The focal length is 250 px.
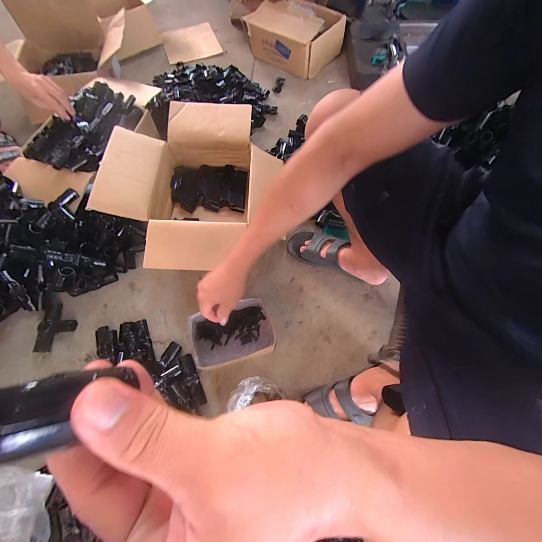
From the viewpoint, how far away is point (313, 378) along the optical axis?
0.662 metres

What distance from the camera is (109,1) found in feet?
4.620

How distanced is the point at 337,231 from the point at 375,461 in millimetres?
758

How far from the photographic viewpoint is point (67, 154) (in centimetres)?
75.7

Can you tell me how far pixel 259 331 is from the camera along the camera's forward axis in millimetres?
700

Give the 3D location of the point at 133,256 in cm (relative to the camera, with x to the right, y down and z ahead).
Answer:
(-43.3, -4.7, 78.5)

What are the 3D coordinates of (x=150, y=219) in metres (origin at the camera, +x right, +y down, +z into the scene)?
(-0.337, -0.145, 0.697)

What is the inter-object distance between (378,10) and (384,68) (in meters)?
0.435

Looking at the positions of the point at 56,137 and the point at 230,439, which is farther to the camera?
the point at 56,137

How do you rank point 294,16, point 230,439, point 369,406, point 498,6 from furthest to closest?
point 294,16 > point 369,406 > point 498,6 > point 230,439

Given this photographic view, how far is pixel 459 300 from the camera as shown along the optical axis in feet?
1.228

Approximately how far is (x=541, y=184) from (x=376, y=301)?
1.844ft

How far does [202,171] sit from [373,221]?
641 millimetres

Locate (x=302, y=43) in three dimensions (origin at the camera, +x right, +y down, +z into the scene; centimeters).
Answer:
(13.4, -95.7, 105.0)

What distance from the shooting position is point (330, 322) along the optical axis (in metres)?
0.715

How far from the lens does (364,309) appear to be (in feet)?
2.422

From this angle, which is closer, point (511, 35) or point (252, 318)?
point (511, 35)

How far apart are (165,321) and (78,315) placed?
0.254 m

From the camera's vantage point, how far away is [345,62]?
119.6 cm

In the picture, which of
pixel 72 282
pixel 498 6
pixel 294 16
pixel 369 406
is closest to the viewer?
pixel 498 6

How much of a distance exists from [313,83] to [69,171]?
1.049 metres

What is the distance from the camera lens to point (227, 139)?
31.65 inches

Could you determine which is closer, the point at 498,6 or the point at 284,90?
the point at 498,6
